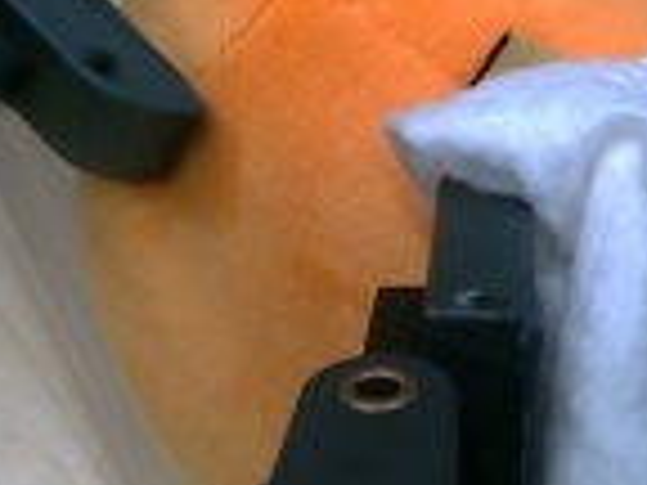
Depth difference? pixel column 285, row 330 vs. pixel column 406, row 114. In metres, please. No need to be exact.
0.02 m
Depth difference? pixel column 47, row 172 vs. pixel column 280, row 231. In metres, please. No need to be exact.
0.14 m
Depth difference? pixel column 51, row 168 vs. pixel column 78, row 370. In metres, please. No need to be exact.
0.03 m
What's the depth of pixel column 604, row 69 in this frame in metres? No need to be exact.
0.10 m
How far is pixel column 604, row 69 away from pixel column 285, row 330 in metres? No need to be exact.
0.05 m
